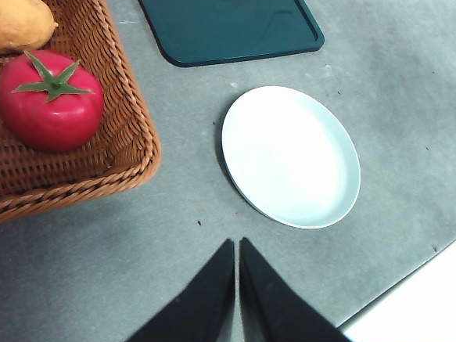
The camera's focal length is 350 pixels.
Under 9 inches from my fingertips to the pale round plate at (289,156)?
Nope
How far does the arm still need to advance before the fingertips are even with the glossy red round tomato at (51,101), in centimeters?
16.5 centimeters
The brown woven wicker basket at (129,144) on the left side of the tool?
Yep
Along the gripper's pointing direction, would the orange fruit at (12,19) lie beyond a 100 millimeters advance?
Yep
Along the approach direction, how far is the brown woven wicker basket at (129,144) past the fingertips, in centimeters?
20.3 centimeters
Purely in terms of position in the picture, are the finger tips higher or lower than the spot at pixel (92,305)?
Higher
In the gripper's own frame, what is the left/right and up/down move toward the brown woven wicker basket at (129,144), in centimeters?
9.9 centimeters left; 2.6 centimeters down
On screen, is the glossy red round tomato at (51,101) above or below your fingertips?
Above
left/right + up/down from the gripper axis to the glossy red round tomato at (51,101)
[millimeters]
142 millimeters left; 20 millimeters up
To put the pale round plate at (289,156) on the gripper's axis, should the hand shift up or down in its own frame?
Down
